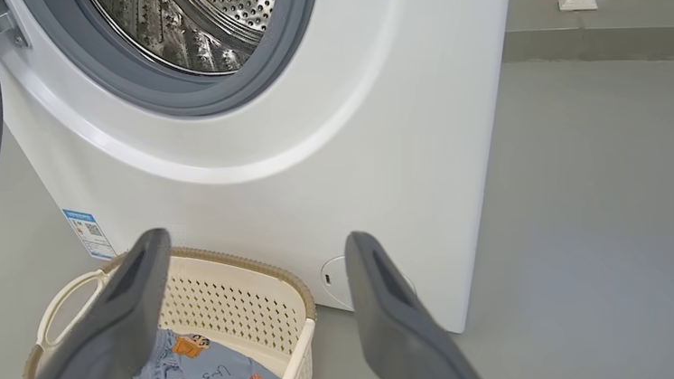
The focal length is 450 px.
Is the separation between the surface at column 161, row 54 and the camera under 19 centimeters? No
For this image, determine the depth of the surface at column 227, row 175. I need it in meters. 0.471 meters
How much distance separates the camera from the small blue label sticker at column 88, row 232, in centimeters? 63.7 centimeters
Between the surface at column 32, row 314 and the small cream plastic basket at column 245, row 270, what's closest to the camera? The small cream plastic basket at column 245, row 270
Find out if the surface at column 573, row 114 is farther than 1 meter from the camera No
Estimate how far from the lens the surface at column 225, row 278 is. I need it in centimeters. 52.3 centimeters
